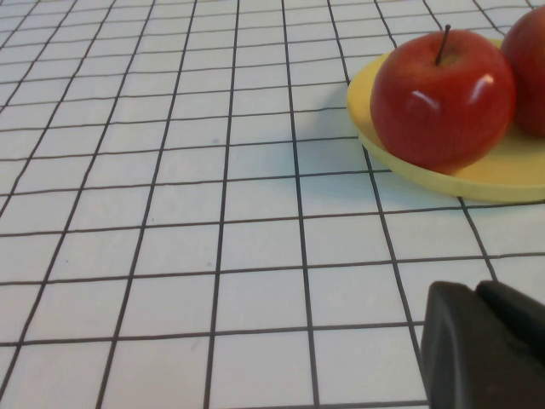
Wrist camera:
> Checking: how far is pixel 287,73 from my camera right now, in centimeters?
44.7cm from the camera.
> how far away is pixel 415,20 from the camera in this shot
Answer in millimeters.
That's 502mm.
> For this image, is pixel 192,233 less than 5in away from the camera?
no
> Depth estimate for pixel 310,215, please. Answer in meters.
0.314m, roughly.
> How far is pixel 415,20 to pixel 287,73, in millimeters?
About 153mm apart.
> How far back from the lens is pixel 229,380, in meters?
The depth is 0.237m.
